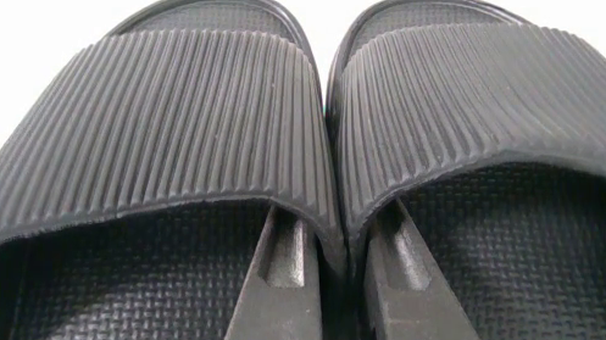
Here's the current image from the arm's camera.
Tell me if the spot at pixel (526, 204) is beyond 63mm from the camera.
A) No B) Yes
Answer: B) Yes
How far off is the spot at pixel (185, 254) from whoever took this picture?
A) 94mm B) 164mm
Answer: A) 94mm
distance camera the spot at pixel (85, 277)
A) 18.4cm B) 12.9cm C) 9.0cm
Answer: C) 9.0cm
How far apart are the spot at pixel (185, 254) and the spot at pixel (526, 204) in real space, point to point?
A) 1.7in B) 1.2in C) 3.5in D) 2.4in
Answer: C) 3.5in
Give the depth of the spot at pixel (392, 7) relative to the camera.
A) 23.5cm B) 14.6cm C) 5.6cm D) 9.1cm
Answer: B) 14.6cm
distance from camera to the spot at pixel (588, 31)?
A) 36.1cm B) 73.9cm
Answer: A) 36.1cm
